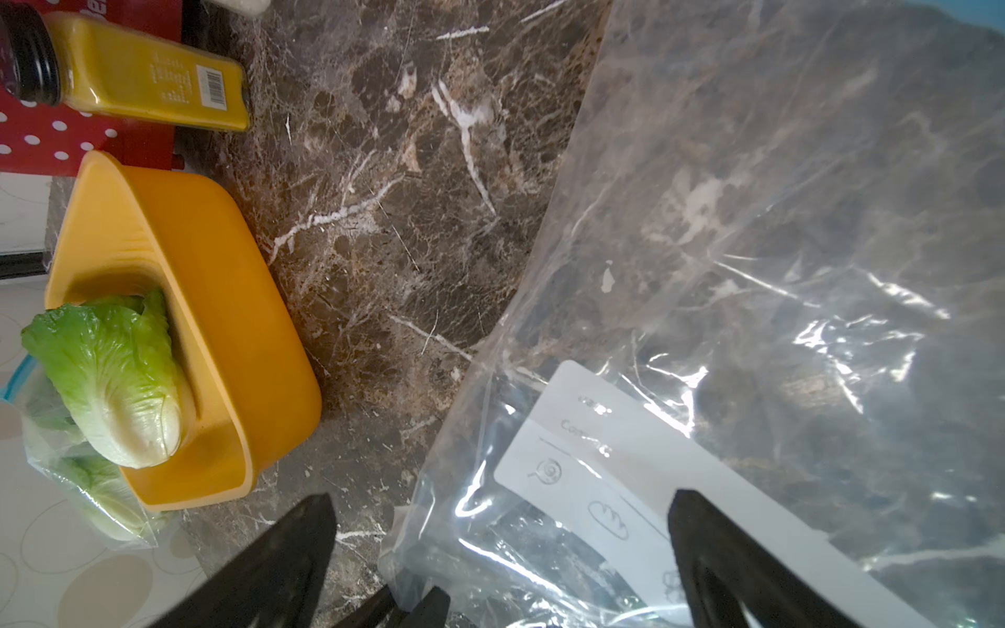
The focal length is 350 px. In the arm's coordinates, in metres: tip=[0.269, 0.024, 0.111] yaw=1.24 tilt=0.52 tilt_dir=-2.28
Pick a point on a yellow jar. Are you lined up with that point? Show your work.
Yellow jar: pixel (96, 66)
Where the gripper would land: (551, 434)
Offset right in the picture ≈ -0.253 m
Offset up in the picture ≈ 0.138 m
Picture right, in the arm's axes = (cos(yaw), sin(yaw)) = (cos(1.24), sin(1.24)) = (0.325, 0.946)
Picture up, in the arm's axes = (-sin(yaw), cos(yaw)) = (-0.946, 0.325)
Move = offset right · picture right + offset up · picture up = -0.253 · (0.325, 0.946) + 0.138 · (-0.946, 0.325) = (-0.213, -0.194) m
Target = tip + move = (0.269, 0.024) + (-0.213, -0.194) = (0.056, -0.170) m
Distance to move = √((-0.213)² + (-0.194)²) = 0.288 m
Lined up (within 0.02 m)? 0.288 ≥ 0.02, so no
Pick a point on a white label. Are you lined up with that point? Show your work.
White label: pixel (211, 77)
Where the gripper would land: (551, 434)
Offset right in the picture ≈ -0.255 m
Offset up in the picture ≈ 0.148 m
Picture right, in the arm's axes = (cos(yaw), sin(yaw)) = (cos(1.24), sin(1.24)) = (0.325, 0.946)
Picture up, in the arm's axes = (-sin(yaw), cos(yaw)) = (-0.946, 0.325)
Move = offset right · picture right + offset up · picture up = -0.255 · (0.325, 0.946) + 0.148 · (-0.946, 0.325) = (-0.223, -0.193) m
Target = tip + move = (0.269, 0.024) + (-0.223, -0.193) = (0.046, -0.169) m
Distance to move = √((-0.223)² + (-0.193)²) = 0.295 m
Lined up (within 0.02 m)? 0.295 ≥ 0.02, so no
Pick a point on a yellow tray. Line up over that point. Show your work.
Yellow tray: pixel (155, 230)
Where the gripper would land: (551, 434)
Offset right in the picture ≈ -0.264 m
Offset up in the picture ≈ 0.060 m
Picture right, in the arm's axes = (cos(yaw), sin(yaw)) = (cos(1.24), sin(1.24)) = (0.325, 0.946)
Picture up, in the arm's axes = (-sin(yaw), cos(yaw)) = (-0.946, 0.325)
Move = offset right · picture right + offset up · picture up = -0.264 · (0.325, 0.946) + 0.060 · (-0.946, 0.325) = (-0.143, -0.230) m
Target = tip + move = (0.269, 0.024) + (-0.143, -0.230) = (0.126, -0.206) m
Distance to move = √((-0.143)² + (-0.230)²) = 0.271 m
Lined up already (within 0.02 m)? 0.271 ≥ 0.02, so no
